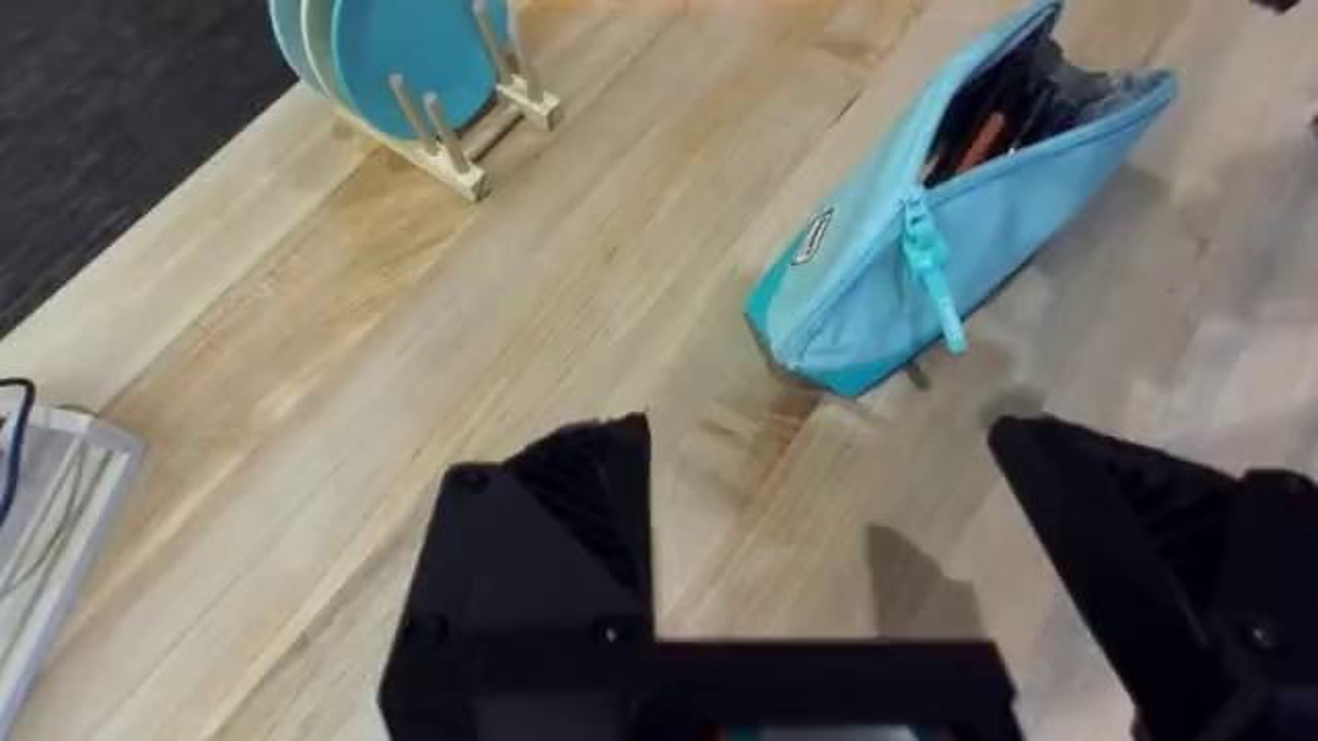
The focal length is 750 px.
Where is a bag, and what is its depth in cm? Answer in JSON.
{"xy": [921, 233], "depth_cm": 31.7}
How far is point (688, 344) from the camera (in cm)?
40.6
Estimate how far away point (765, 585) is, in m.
0.353
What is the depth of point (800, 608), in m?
0.348
